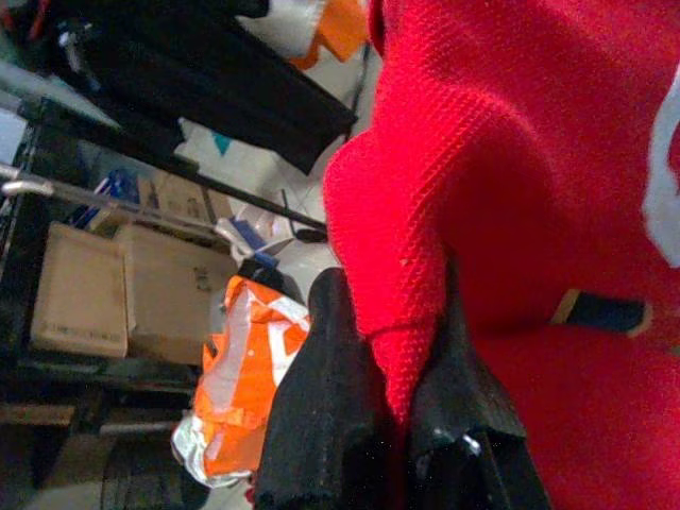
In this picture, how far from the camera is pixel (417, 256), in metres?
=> The distance from the camera to pixel (417, 256) is 0.064 metres.
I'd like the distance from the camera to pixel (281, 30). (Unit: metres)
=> Pixel (281, 30) is at a depth of 0.872 metres.
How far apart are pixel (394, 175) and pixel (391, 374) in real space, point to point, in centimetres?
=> Taking depth into account, pixel (394, 175) and pixel (391, 374) are 3.0 centimetres apart.
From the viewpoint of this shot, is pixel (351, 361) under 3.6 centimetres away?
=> No.
